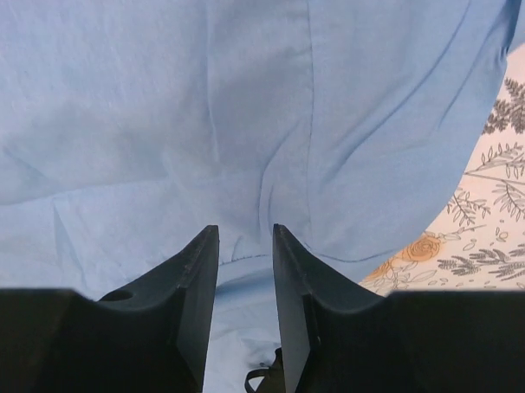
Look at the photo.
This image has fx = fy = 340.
finger-to-hem at 248,261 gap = 5.1 in
